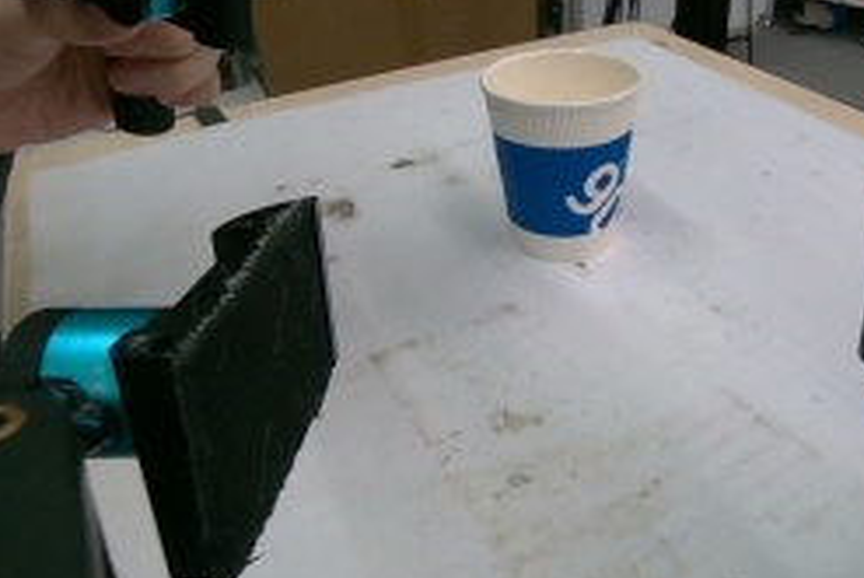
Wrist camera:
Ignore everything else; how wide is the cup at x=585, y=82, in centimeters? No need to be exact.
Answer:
6
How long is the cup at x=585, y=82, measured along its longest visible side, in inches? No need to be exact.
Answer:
4
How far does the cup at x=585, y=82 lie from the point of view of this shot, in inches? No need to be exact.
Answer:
16
